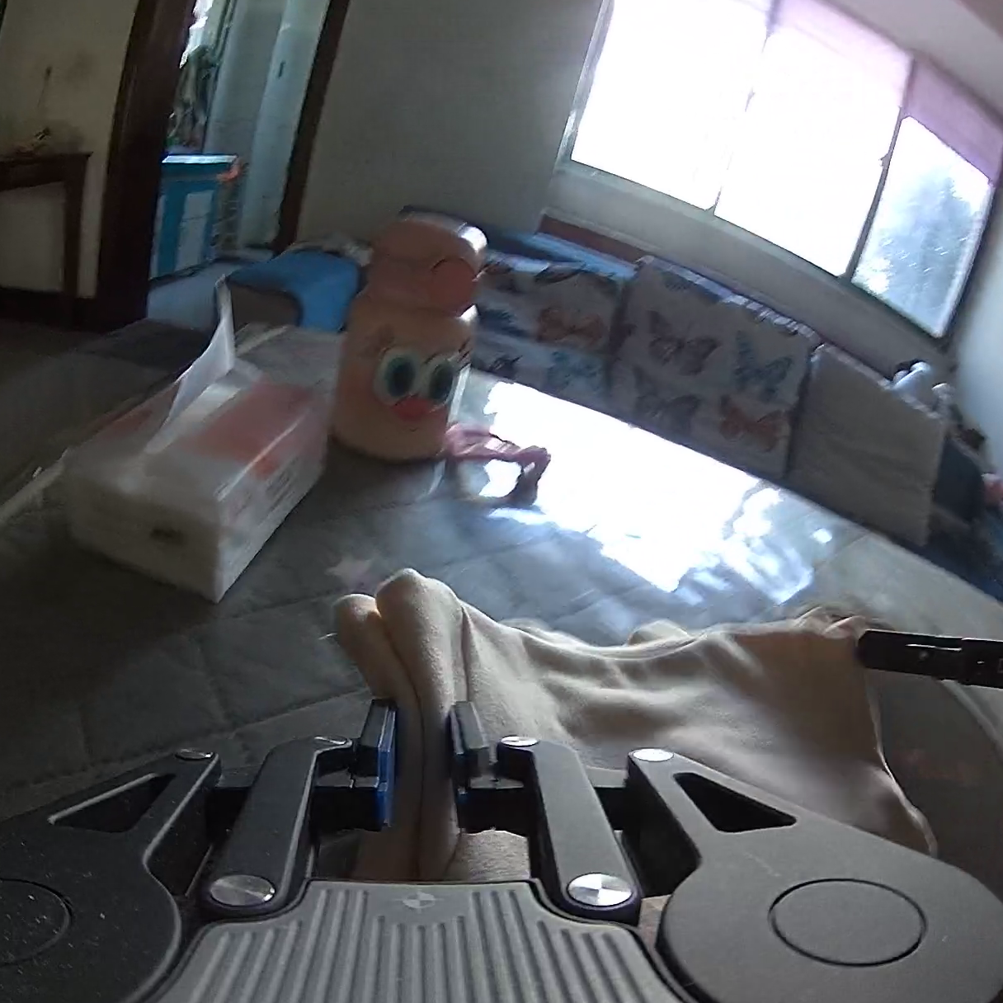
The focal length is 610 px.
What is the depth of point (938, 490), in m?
1.59
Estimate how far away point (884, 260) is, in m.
1.98
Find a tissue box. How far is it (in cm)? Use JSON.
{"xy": [180, 491], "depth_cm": 23.2}
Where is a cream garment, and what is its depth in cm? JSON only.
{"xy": [771, 707], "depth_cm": 23.6}
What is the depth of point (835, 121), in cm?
169.0
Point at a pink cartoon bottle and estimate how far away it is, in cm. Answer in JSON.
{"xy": [414, 316], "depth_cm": 34.0}
